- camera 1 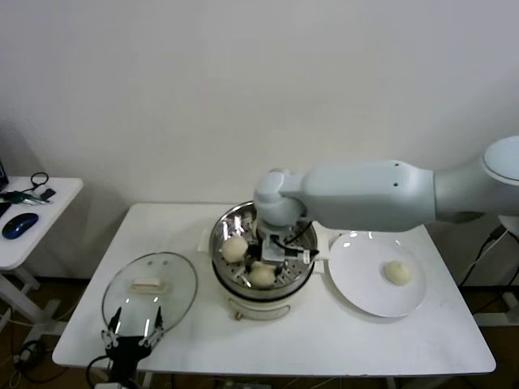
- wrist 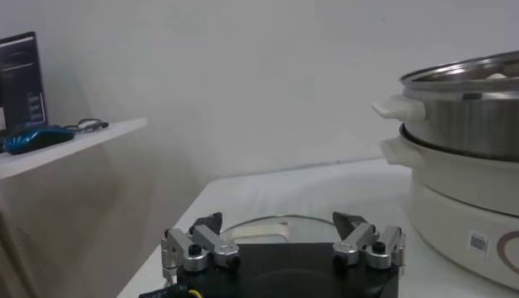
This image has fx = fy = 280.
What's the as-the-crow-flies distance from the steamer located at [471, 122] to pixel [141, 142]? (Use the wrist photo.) 0.751 m
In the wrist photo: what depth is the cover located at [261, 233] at 0.349 m
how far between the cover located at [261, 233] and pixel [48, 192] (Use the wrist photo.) 0.858 m
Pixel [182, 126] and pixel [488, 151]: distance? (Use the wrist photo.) 0.657 m
